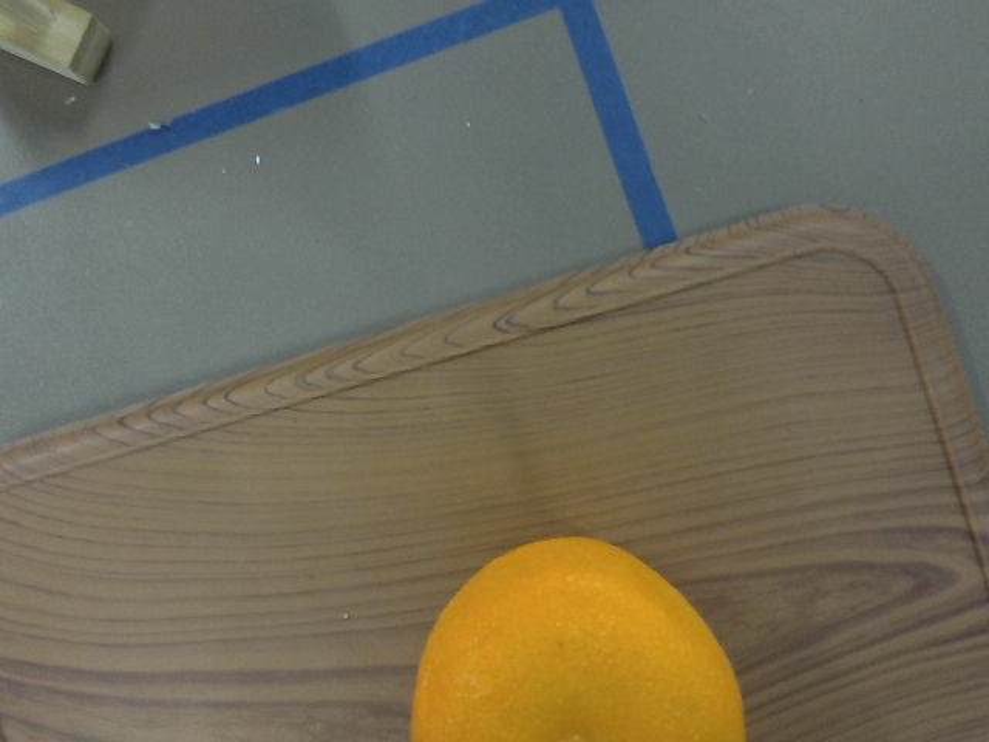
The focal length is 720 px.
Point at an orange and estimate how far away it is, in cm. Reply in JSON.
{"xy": [564, 642], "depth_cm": 15.1}
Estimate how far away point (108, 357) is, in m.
0.228
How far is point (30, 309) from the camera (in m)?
0.232
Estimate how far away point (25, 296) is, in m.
0.232
